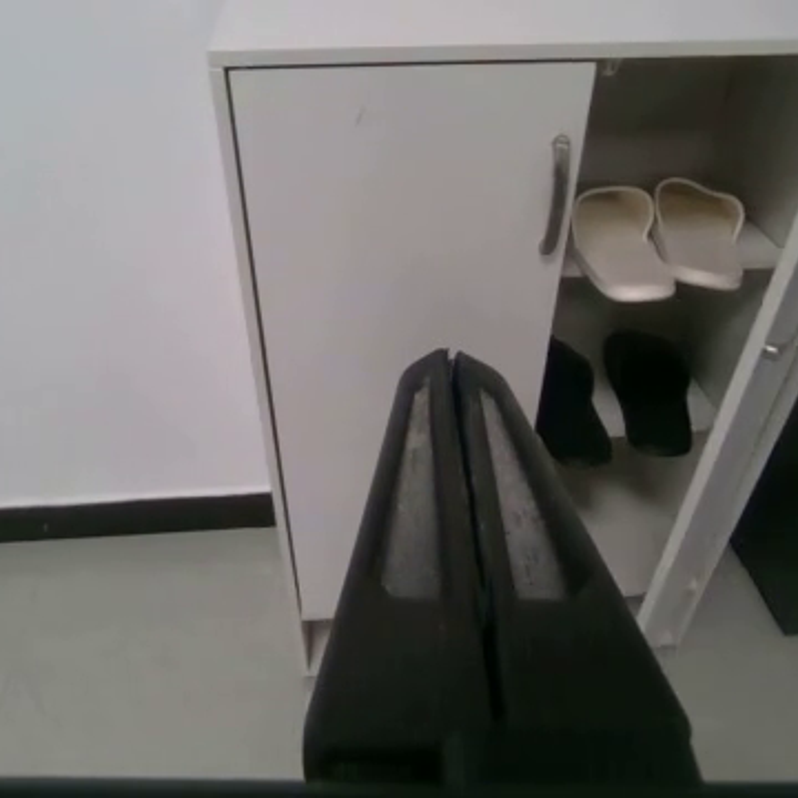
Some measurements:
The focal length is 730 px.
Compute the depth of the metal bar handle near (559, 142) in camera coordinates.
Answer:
The camera sees the metal bar handle near (559, 142) at a depth of 487 mm.
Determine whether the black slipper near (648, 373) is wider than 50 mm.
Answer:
yes
